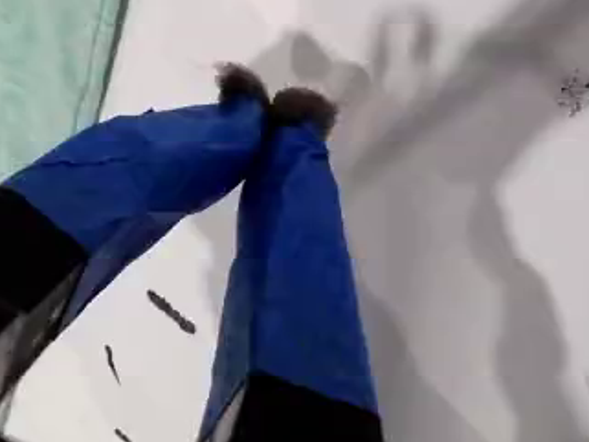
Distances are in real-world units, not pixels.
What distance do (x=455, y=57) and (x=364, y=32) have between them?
0.72 inches

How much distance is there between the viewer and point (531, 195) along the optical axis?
0.155 meters

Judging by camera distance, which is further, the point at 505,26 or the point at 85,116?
the point at 85,116

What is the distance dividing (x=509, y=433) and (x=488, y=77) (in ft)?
0.214

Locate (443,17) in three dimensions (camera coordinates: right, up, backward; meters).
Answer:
(0.026, 0.035, -0.157)

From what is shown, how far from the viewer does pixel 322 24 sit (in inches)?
6.66

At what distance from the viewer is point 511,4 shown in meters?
0.150

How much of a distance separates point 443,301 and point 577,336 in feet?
0.079

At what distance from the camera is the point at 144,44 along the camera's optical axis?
19.3cm

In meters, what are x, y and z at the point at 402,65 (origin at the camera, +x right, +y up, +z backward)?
(0.019, 0.028, -0.162)

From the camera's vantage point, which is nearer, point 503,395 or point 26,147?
point 503,395

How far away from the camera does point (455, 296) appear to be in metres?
0.167

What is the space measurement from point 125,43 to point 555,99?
0.308ft

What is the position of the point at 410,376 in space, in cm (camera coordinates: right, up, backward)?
(2.2, -3.0, -17.6)

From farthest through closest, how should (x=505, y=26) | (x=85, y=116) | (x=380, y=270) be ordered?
(x=85, y=116) > (x=380, y=270) > (x=505, y=26)

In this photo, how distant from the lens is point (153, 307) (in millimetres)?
210

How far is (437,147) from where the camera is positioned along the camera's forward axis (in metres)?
0.162

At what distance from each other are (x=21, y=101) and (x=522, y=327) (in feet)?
0.410

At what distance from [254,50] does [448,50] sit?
4.1cm

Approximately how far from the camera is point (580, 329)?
0.157 metres

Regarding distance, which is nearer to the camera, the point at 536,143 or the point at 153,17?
the point at 536,143

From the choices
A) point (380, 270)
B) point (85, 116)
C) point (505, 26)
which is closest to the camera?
point (505, 26)

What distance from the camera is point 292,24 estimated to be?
0.567 feet
